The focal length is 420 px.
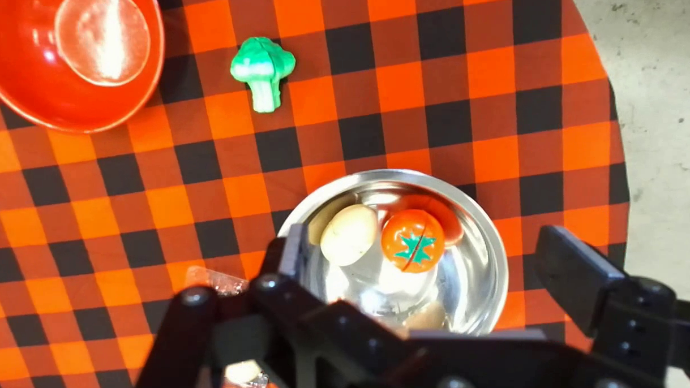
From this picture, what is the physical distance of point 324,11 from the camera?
364mm

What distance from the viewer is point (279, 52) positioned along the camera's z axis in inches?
13.54

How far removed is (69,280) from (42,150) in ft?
0.47

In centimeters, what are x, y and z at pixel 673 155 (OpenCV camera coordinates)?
(87.8, -10.4, 111.6)

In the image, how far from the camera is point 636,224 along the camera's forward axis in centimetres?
118.0

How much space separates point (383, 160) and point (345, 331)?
31.6cm

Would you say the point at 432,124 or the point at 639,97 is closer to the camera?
the point at 432,124

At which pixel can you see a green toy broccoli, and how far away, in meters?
[263,73], 0.331 meters

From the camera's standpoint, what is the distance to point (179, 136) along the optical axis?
0.40 m

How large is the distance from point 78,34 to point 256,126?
0.18 meters

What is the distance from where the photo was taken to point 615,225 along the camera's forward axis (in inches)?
15.81

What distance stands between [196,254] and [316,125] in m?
0.19

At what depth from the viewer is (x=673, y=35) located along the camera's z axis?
1.03m

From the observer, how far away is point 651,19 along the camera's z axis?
3.364 feet

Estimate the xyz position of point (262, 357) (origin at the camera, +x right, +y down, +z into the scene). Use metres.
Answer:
(-0.023, 0.046, 0.116)

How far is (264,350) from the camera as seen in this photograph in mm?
116

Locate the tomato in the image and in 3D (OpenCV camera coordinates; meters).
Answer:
[412, 241], at (0.060, 0.042, 0.369)

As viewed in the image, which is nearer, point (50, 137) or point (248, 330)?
point (248, 330)

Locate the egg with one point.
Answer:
[350, 236]

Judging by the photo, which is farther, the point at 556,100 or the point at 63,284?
the point at 63,284
